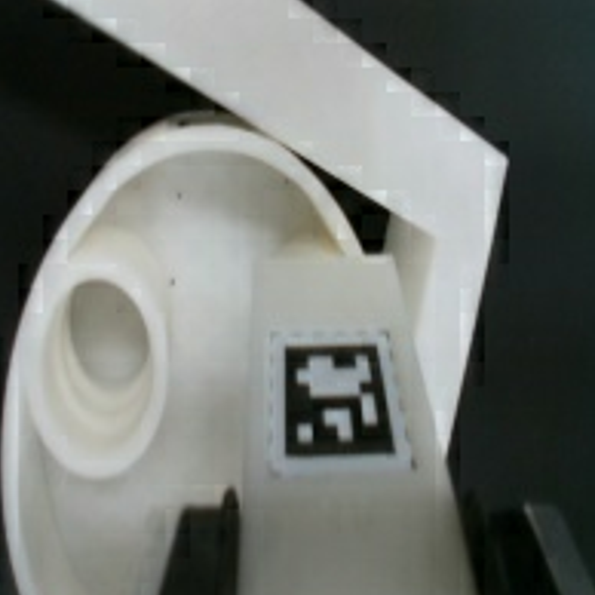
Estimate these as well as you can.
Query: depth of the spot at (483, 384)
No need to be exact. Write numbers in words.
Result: Nineteen centimetres
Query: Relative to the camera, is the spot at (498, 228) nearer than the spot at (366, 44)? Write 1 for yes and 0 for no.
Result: 0
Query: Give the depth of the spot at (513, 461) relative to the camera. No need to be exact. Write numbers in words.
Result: Twenty-one centimetres
